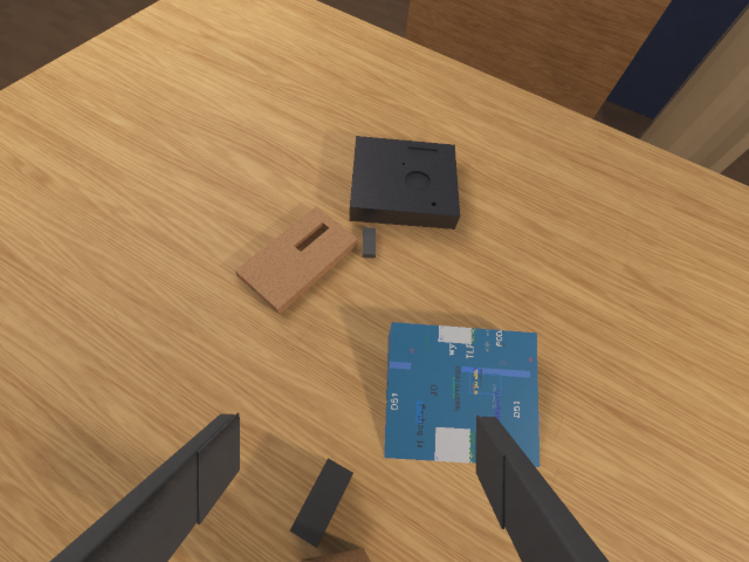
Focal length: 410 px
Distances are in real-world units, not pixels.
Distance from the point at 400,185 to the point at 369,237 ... 8.4 centimeters
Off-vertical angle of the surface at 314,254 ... 90°
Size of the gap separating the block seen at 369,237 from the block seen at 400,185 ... 1.5 centimeters
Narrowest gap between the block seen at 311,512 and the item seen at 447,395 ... 3.5 centimeters
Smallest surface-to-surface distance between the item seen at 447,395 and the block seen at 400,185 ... 15.7 centimeters
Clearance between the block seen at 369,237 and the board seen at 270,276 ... 0.6 centimeters
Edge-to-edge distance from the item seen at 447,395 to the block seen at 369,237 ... 10.4 centimeters
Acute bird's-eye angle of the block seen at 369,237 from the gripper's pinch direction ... 89°
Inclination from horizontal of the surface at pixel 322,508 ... 0°
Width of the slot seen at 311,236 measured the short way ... 1.3 centimeters
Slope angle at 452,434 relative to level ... 16°
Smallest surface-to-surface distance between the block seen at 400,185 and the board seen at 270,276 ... 2.0 centimeters
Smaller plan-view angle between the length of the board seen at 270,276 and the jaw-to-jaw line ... 50°
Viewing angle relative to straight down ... 29°
